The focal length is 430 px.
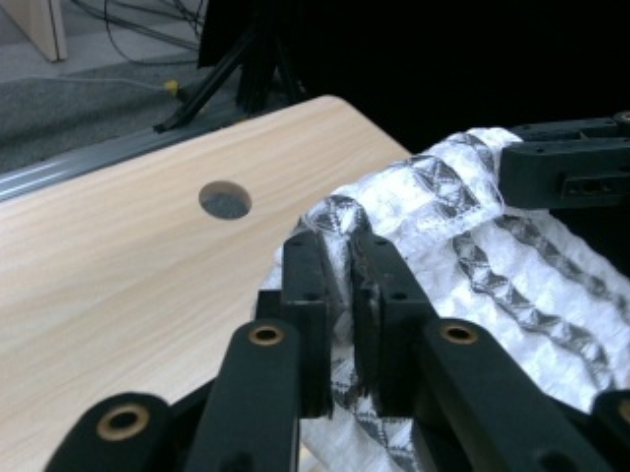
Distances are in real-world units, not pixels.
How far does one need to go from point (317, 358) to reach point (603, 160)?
12.0 centimetres

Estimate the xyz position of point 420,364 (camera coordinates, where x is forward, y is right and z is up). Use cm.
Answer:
(7.2, 1.7, -2.2)

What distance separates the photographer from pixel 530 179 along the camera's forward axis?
0.152m

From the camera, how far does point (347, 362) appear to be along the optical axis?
0.316 ft

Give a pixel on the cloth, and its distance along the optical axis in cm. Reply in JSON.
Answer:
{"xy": [477, 244], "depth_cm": 17.5}

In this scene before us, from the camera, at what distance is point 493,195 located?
15.9 cm

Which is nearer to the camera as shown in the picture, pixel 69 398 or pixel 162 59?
pixel 69 398

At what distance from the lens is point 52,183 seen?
1.103 meters

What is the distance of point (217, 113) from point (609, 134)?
145.6cm

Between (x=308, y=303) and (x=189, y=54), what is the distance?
182.8 cm

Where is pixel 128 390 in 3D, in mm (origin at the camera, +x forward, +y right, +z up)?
(271, -120, -100)

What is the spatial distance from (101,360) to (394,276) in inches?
10.15

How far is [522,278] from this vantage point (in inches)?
6.94

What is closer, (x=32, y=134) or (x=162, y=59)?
(x=32, y=134)

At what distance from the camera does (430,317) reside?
0.254ft

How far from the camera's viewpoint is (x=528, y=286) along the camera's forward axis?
17.6 centimetres

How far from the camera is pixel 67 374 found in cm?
26.5

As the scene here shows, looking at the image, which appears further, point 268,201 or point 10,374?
point 268,201

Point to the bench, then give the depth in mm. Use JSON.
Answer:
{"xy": [32, 325], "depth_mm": 277}
